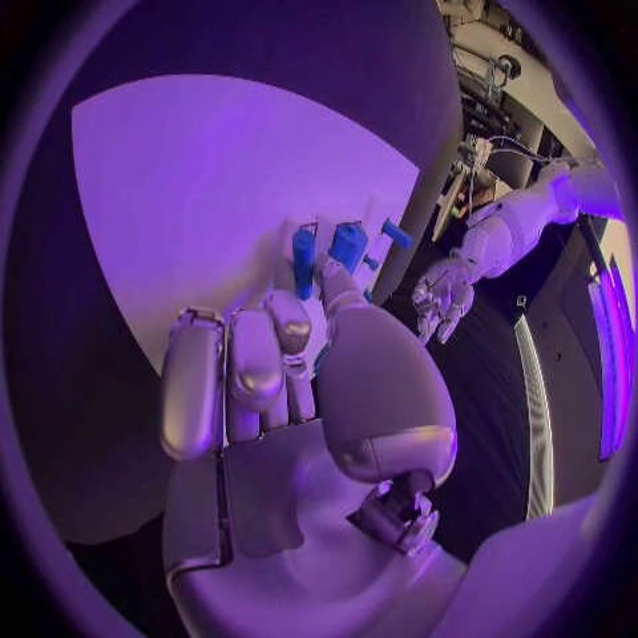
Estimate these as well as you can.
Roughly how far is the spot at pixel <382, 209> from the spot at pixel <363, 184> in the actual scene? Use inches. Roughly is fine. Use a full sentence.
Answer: Taking depth into account, the spot at pixel <382, 209> and the spot at pixel <363, 184> are 3 inches apart.
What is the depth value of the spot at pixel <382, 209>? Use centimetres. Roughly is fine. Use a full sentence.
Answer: Along the camera's viewing axis, the spot at pixel <382, 209> is 22 centimetres out.
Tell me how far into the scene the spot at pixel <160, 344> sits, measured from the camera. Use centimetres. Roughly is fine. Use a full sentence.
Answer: Measured from the camera, the spot at pixel <160, 344> is 9 centimetres away.
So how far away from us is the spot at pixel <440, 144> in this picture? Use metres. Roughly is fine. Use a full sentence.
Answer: The spot at pixel <440, 144> lies at roughly 0.27 metres from the camera.
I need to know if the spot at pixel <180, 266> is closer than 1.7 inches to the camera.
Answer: No.
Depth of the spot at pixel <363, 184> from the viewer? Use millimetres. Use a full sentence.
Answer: The z-distance from the camera to the spot at pixel <363, 184> is 165 millimetres.
